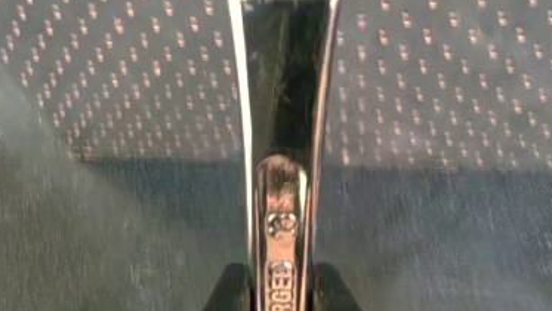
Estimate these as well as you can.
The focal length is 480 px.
Say how far pixel <64, 114> is from the perforated board at <515, 15>. Use mm. 343 mm
Say how far pixel <203, 237> is from pixel <452, 240>. Use mm. 192 mm
Say how far pixel <239, 165> is from pixel <441, 17>. Use mm. 219 mm
